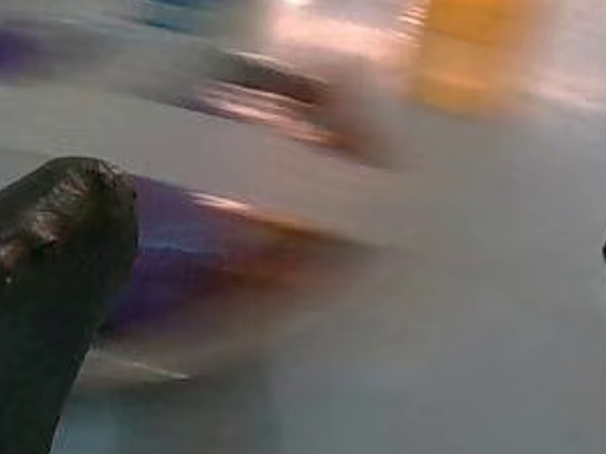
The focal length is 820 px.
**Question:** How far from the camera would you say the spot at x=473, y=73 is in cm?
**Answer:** 31.2

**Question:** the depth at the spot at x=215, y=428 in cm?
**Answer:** 16.4

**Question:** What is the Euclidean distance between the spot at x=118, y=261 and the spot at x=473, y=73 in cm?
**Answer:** 24.0

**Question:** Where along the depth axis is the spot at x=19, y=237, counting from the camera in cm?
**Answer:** 7.4

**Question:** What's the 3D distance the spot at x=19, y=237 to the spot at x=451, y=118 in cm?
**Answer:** 24.5

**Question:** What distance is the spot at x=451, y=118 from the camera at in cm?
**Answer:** 30.1

